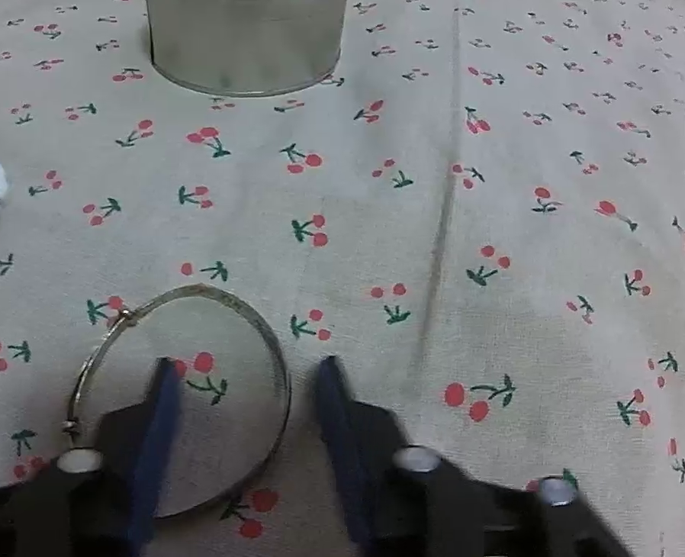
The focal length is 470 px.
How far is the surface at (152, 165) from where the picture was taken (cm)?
Approximately 15.1 centimeters
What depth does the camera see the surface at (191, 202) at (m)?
Approximately 0.143 meters
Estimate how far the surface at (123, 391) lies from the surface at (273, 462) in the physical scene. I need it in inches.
Approximately 1.7 inches
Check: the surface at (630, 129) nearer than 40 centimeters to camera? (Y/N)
Y
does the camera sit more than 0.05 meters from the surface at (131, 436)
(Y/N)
Y
